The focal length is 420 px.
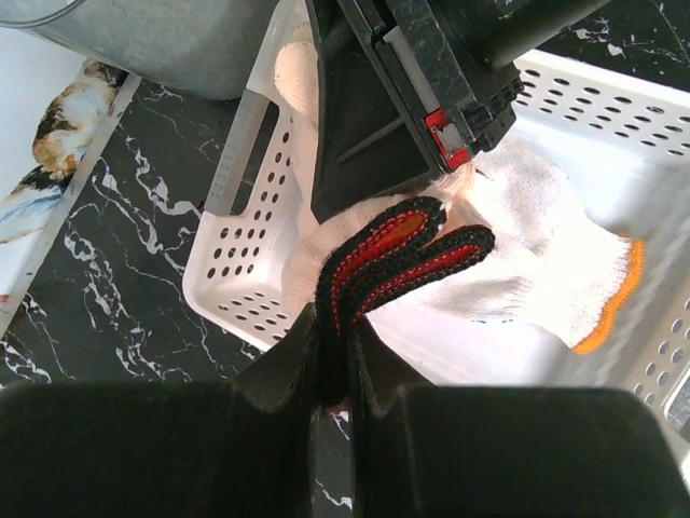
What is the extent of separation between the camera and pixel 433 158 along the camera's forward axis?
14.3 cm

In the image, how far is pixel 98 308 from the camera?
420mm

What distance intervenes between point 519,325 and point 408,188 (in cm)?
17.1

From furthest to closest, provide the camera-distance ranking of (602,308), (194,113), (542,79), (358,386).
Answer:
1. (194,113)
2. (602,308)
3. (542,79)
4. (358,386)

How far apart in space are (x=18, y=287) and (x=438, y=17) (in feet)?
1.706

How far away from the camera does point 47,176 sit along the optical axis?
0.418 meters

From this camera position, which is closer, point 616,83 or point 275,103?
point 616,83

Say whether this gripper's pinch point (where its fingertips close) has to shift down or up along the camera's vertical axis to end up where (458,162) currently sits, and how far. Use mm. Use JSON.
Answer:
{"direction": "up", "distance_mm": 52}

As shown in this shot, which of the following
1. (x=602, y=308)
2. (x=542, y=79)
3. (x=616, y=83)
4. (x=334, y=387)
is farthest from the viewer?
(x=602, y=308)

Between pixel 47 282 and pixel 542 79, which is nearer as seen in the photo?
pixel 542 79

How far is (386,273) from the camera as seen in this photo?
0.123 meters

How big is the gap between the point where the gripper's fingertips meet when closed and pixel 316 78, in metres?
0.102

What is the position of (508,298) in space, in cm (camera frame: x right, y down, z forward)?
(11.5, 2.4, 28.2)

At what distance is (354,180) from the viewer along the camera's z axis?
186 mm

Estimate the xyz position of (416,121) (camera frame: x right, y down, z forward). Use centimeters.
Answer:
(2.6, -4.6, 13.9)

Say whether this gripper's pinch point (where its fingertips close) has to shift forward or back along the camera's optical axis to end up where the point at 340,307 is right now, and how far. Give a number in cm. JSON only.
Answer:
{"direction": "back", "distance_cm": 2.6}

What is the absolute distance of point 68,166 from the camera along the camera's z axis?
0.427 m

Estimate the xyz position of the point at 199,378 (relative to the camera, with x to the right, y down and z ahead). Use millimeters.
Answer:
(-125, 105, 385)

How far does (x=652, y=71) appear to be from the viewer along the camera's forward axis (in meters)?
0.257

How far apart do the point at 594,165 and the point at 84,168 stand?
0.439 metres

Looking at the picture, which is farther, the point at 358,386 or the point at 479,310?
the point at 479,310

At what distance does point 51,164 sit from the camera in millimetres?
413

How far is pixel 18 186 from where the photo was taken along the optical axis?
0.403 metres

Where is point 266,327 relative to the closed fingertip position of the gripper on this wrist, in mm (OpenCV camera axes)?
(-46, 25, 135)

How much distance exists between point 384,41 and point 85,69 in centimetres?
35.7

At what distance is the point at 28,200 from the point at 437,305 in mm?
412

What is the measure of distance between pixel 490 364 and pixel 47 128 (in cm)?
43.2
